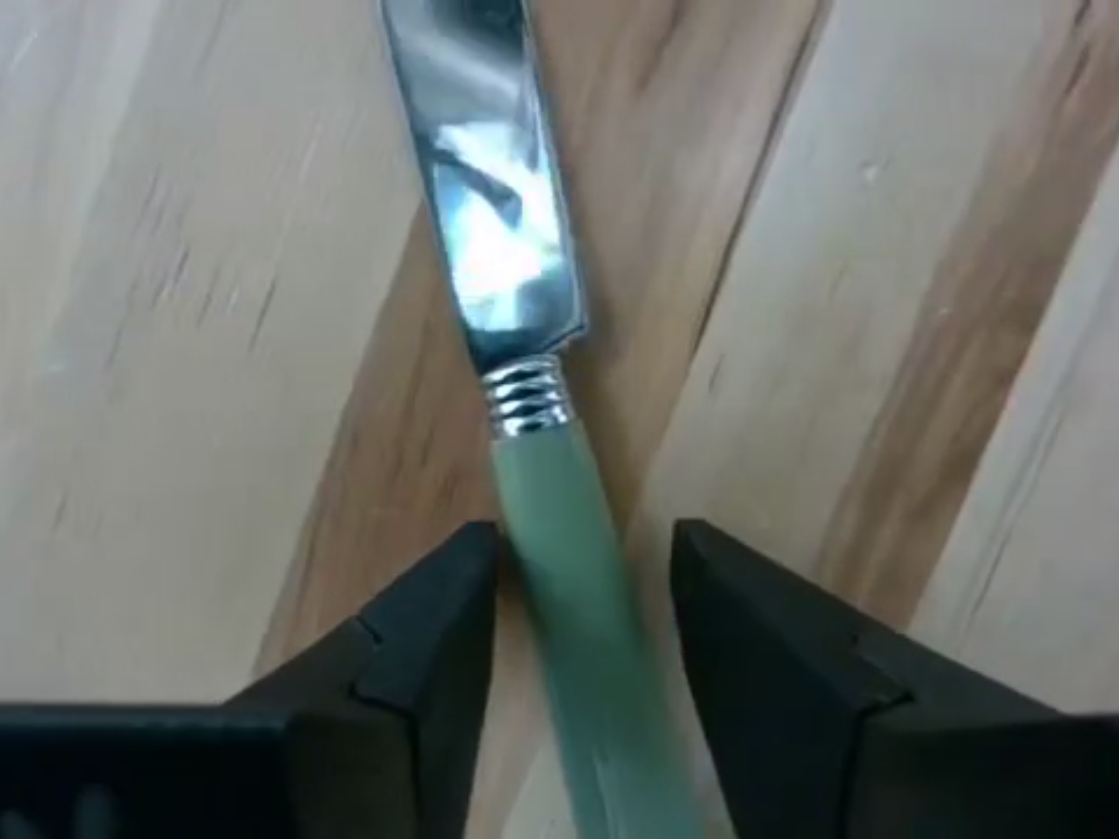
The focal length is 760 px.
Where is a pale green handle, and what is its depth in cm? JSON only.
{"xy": [611, 721], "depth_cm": 9.1}
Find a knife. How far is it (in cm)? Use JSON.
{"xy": [462, 47], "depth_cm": 8.8}
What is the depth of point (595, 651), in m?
0.090
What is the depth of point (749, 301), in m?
0.095
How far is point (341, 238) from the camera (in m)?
0.095
